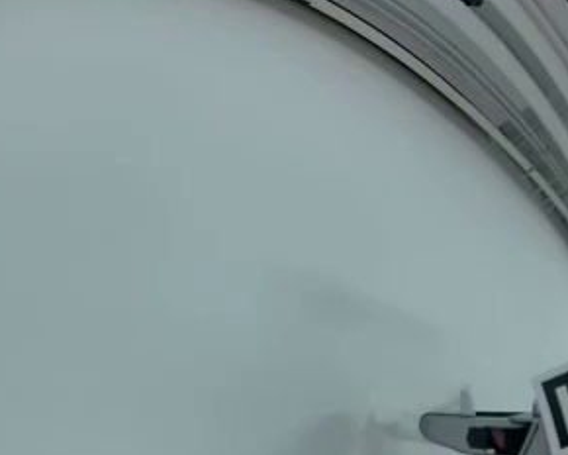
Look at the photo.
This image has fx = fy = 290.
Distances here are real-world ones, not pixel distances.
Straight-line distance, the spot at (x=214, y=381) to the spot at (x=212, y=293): one hundred five millimetres.
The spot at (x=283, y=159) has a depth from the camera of five hundred thirty-four millimetres.
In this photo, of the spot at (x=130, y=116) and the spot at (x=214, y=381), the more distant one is the spot at (x=130, y=116).
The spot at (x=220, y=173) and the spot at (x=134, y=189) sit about one hundred thirty millimetres from each other.
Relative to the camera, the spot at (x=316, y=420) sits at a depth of three hundred one millimetres.
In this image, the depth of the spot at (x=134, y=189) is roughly three hundred seventy-six millimetres.
